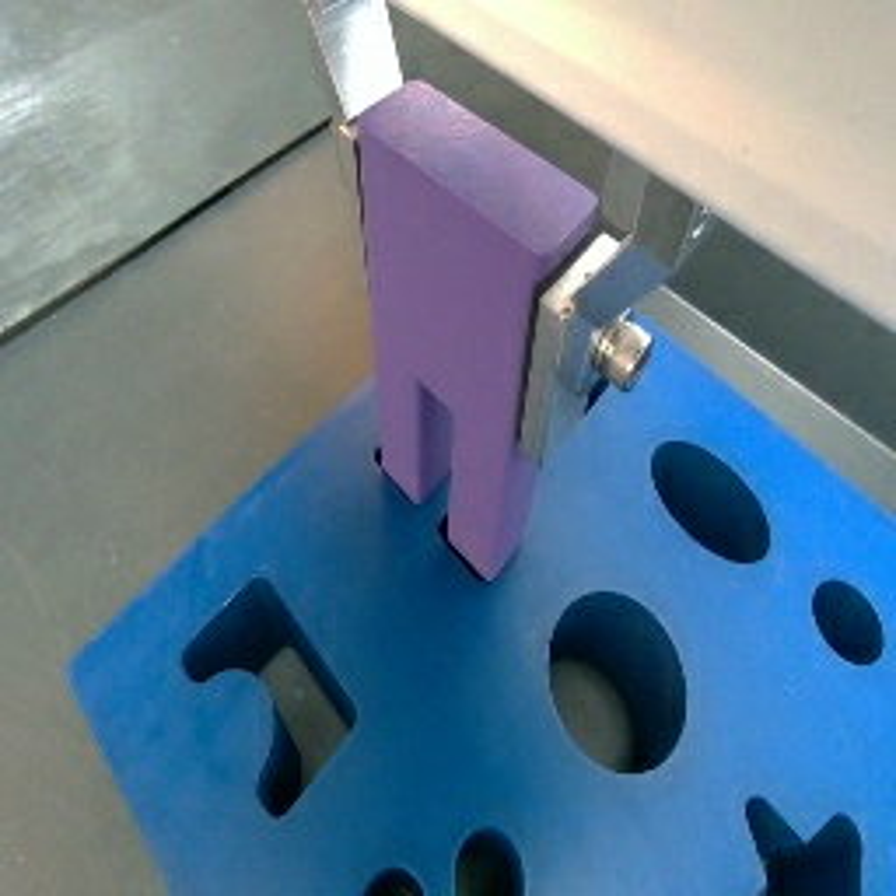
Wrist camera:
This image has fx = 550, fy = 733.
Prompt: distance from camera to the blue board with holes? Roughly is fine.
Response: Roughly 172 millimetres.

